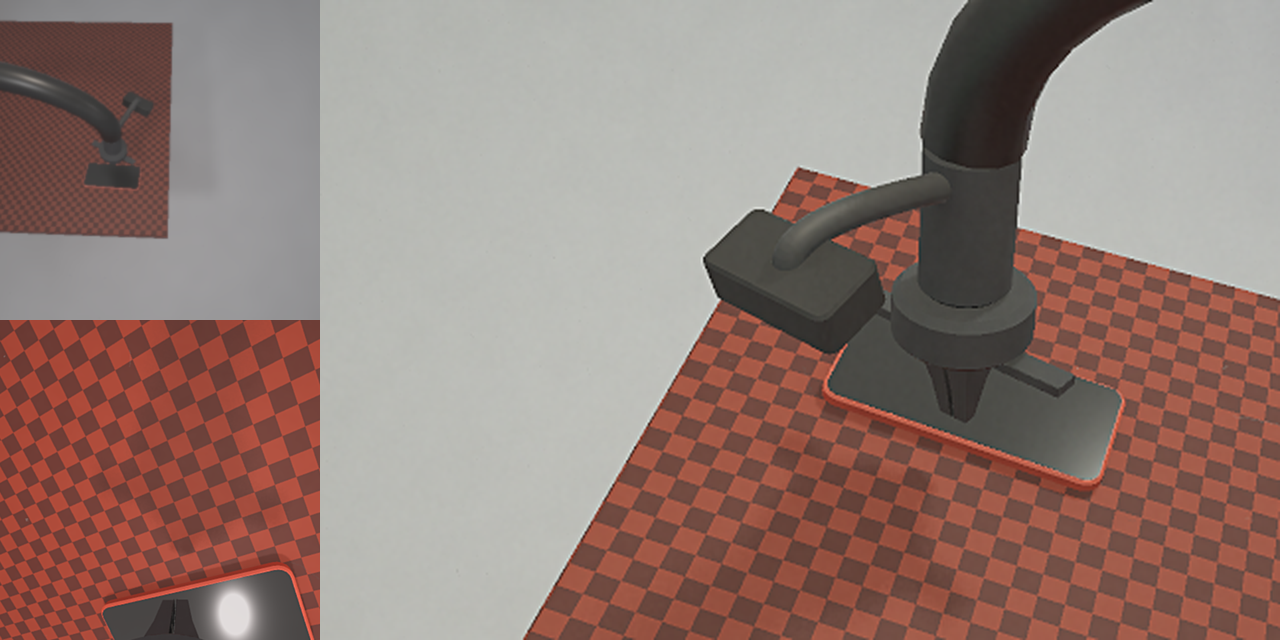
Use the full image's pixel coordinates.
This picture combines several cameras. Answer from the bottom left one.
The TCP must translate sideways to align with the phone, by 3.7 centimeters to the right.
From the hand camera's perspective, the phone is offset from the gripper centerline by 2.0 centimeters down.
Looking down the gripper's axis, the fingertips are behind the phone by 1.3 centimeters.
